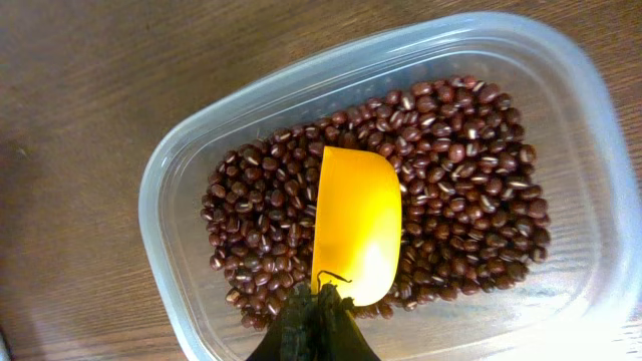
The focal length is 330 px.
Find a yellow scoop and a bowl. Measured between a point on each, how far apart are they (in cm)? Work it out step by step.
Yellow scoop: at (357, 229), depth ≈ 10.7 cm
Bowl: at (554, 317), depth ≈ 16.7 cm
Gap across the image ≈ 12.2 cm
Depth gap = 16.7 - 10.7 = 6.0 cm
Straight-line distance = √(gap across the image² + depth gap²) = √(12.2² + 6.0²) = 13.6 cm
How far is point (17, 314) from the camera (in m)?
0.232
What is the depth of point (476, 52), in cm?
16.1
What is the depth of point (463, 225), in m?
0.137
